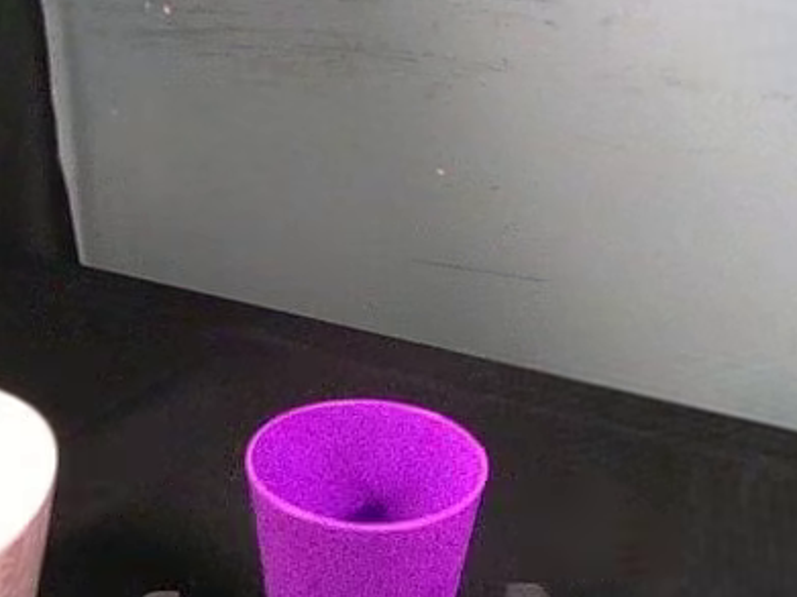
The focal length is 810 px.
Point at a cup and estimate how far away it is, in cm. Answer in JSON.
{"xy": [363, 485], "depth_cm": 24.9}
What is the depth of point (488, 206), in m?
0.732
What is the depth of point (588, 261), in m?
0.701
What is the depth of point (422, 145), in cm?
74.6
